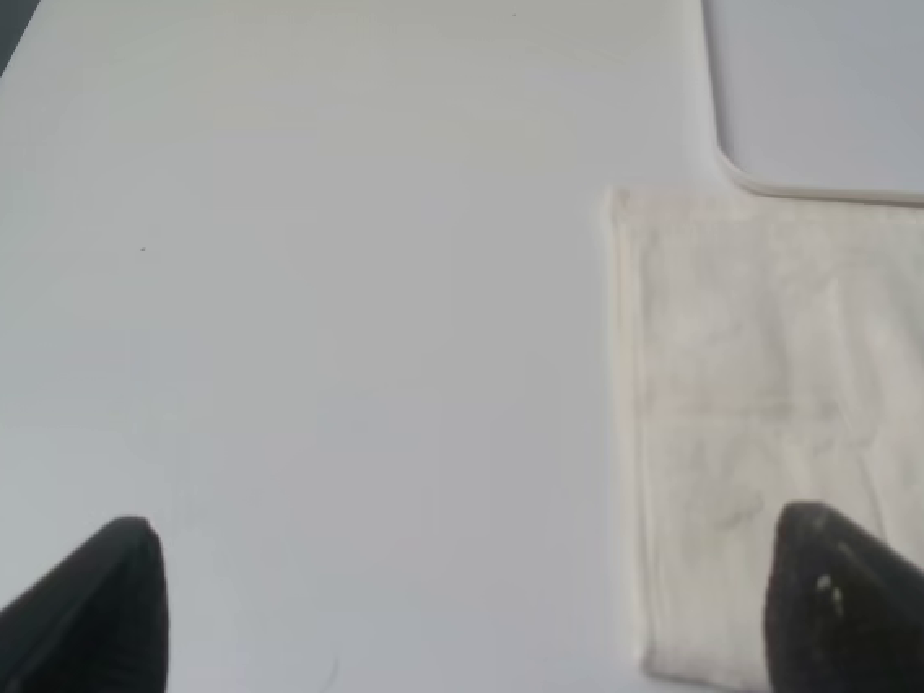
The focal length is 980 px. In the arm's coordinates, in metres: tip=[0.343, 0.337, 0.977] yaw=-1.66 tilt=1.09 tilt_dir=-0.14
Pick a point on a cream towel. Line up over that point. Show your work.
Cream towel: pixel (780, 433)
Where the gripper would land: below the picture
Offset right in the picture ≈ 0.168 m
Offset up in the picture ≈ 0.170 m
Picture right, in the arm's axes = (cos(yaw), sin(yaw)) = (cos(-1.66), sin(-1.66)) = (-0.089, -0.996)
Picture up, in the arm's axes = (-sin(yaw), cos(yaw)) = (0.996, -0.089)
Move = offset right · picture right + offset up · picture up = 0.168 · (-0.089, -0.996) + 0.170 · (0.996, -0.089) = (0.154, -0.182) m
New position = tip + move = (0.343, 0.337) + (0.154, -0.182) = (0.497, 0.155) m
Distance to move = √(0.154² + (-0.182)²) = 0.238 m
Already lined up (within 0.02 m)? 0.238 ≥ 0.02, so no
